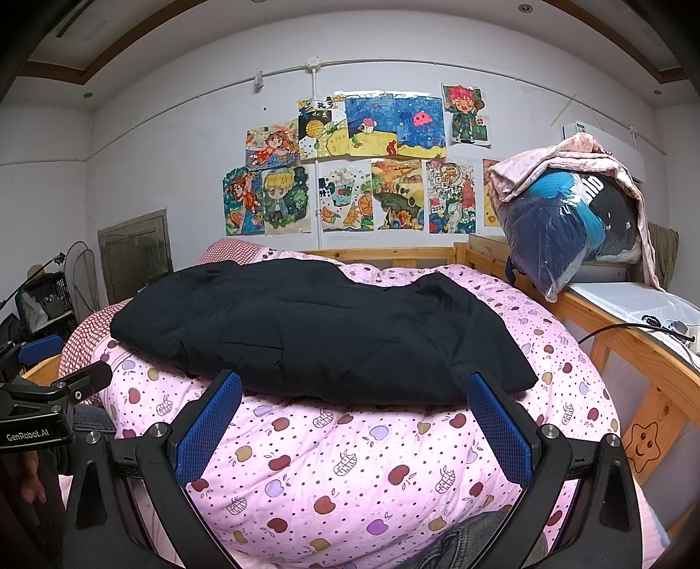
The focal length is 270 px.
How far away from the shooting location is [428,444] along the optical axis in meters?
0.217

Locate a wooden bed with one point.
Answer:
(634,350)

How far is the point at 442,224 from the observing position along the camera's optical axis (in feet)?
4.149

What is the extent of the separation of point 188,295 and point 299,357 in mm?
187

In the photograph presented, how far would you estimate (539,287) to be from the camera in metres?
0.517

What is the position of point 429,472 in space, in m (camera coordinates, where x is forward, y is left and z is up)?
(0.196, -0.069, -0.159)

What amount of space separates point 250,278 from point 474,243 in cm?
109.2

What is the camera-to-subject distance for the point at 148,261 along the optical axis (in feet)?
4.768

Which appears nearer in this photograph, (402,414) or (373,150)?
(402,414)

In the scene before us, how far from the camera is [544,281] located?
500 mm

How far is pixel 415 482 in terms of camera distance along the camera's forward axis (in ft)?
0.620

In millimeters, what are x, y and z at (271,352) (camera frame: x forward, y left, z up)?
(245, 77, -56)

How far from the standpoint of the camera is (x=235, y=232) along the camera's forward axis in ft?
4.432

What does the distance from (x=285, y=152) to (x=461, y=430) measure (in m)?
1.369

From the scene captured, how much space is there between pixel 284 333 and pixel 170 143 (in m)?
1.720

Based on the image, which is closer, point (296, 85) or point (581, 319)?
point (581, 319)

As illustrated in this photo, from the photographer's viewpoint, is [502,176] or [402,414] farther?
[502,176]

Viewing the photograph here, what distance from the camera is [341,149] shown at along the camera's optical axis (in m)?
1.187
